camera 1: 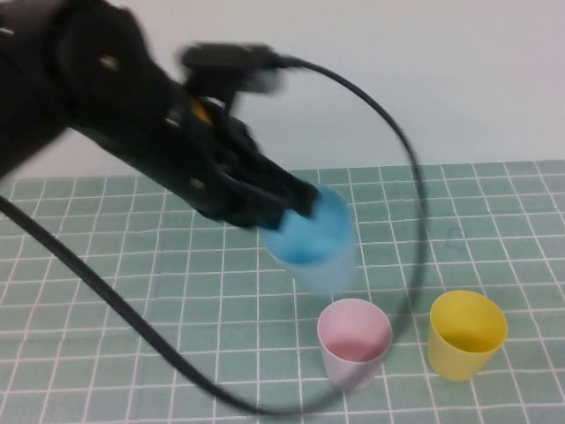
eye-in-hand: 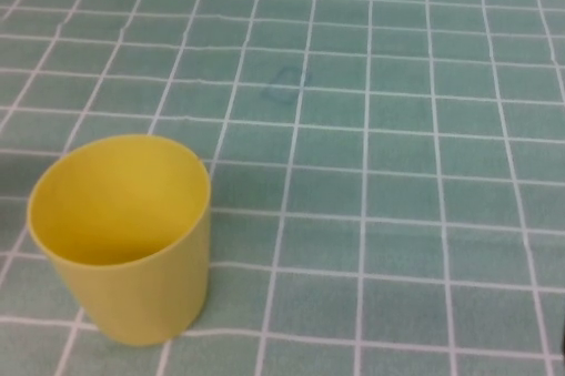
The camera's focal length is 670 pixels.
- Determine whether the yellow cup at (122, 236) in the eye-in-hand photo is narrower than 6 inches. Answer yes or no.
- Yes
